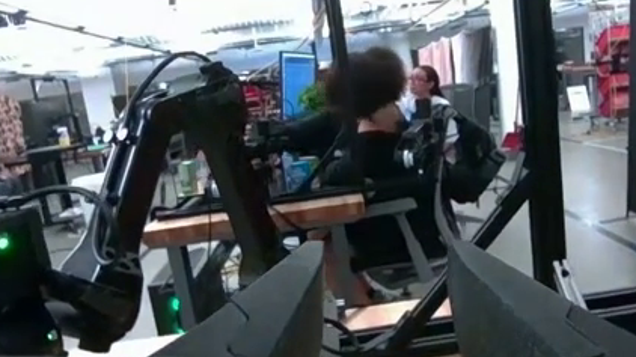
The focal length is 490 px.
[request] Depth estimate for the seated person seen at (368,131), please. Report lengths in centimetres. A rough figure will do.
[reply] 181 centimetres
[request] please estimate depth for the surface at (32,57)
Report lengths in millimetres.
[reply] 5458 millimetres
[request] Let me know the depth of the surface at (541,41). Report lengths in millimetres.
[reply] 604 millimetres
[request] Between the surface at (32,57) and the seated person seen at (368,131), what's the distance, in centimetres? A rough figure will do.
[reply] 503 centimetres
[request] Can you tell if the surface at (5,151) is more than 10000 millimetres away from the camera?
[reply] Nope
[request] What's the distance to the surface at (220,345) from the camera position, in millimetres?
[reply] 61 millimetres
